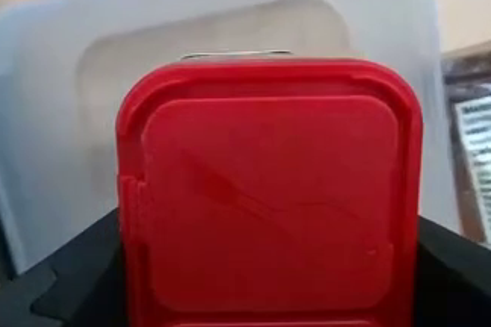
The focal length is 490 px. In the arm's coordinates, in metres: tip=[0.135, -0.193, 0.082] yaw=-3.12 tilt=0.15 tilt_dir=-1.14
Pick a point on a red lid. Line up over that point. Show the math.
Red lid: at (159, 252)
Going straight down, the gripper lands at: (253, 218)
Gap right in the picture ≈ -0.016 m
Gap up in the picture ≈ 0.007 m (measured parallel to the ground, though from here the point appears below the landing spot)
Picture right, in the arm's axes = (cos(yaw), sin(yaw)) = (cos(-3.12), sin(-3.12)) = (-1.000, -0.022)
Picture up, in the arm's axes = (-sin(yaw), cos(yaw)) = (0.022, -1.000)
Move = gap right × picture right + gap up × picture up = -0.016 × (-1.000, -0.022) + 0.007 × (0.022, -1.000) = (0.016, -0.007) m
Target = tip + move = (0.135, -0.193) + (0.016, -0.007) = (0.151, -0.200) m
Distance to move = √(0.016² + (-0.007)²) = 0.017 m
Lined up before the move (within 0.02 m)? 0.017 < 0.02, so yes
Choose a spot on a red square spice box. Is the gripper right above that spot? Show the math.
Red square spice box: at (268, 205)
Going straight down, the gripper lands at: (253, 218)
Gap right in the picture ≈ 0.001 m
Gap up in the picture ≈ 0.015 m
Picture right, in the arm's axes = (cos(yaw), sin(yaw)) = (cos(-3.12), sin(-3.12)) = (-1.000, -0.022)
Picture up, in the arm's axes = (-sin(yaw), cos(yaw)) = (0.022, -1.000)
Move = gap right × picture right + gap up × picture up = 0.001 × (-1.000, -0.022) + 0.015 × (0.022, -1.000) = (-0.001, -0.015) m
Target = tip + move = (0.135, -0.193) + (-0.001, -0.015) = (0.134, -0.208) m
Distance to move = √((-0.001)² + (-0.015)²) = 0.015 m
Lined up (within 0.02 m)? 0.015 < 0.02, so yes
